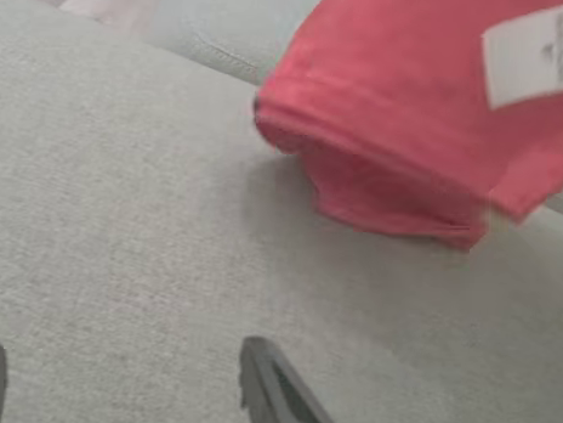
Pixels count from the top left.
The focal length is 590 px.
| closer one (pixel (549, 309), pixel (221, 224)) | Pixel (221, 224) |
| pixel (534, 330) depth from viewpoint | 0.333m |
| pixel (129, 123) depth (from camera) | 0.323m |
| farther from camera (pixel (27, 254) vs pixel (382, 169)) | Pixel (382, 169) |
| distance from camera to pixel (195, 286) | 0.241m |
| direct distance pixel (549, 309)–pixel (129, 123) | 0.247m |
